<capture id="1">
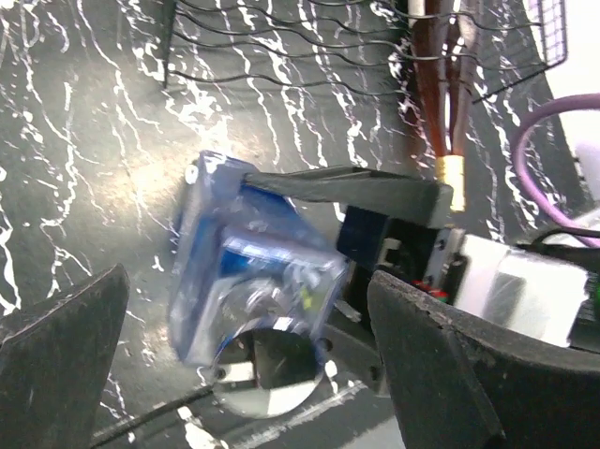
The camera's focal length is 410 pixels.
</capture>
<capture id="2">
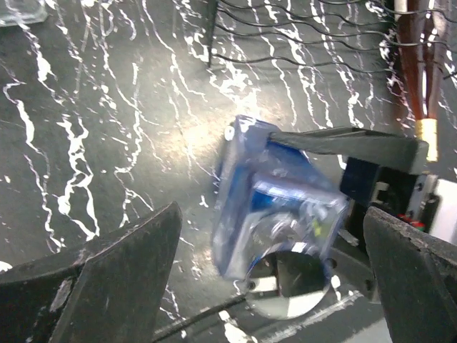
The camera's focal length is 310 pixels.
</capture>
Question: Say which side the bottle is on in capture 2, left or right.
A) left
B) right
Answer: B

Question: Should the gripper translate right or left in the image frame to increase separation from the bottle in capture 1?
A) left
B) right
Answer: A

